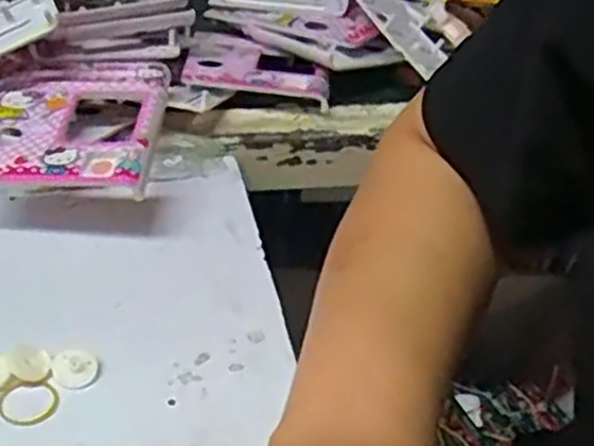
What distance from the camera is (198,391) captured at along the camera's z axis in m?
0.38

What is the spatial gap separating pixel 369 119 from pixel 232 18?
177 mm

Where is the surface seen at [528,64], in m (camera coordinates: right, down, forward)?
(0.086, -0.059, 0.313)

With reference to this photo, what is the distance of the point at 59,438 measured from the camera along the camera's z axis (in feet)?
1.14

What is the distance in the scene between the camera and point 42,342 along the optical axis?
38.9cm

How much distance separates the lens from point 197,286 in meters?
0.44

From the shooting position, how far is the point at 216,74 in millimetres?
582

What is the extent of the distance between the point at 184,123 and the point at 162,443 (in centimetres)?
26.9

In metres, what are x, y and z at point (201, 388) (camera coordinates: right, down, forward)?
(-0.049, 0.084, 0.382)

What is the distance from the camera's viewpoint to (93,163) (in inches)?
17.90

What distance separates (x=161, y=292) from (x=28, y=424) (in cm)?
11.3

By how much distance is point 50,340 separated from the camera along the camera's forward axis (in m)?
0.39

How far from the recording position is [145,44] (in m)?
0.59

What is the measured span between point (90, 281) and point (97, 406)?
0.09 metres

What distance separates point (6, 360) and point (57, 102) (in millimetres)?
200

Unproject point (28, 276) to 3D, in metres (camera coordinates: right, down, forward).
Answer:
(-0.158, 0.031, 0.433)

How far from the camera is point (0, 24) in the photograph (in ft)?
1.65
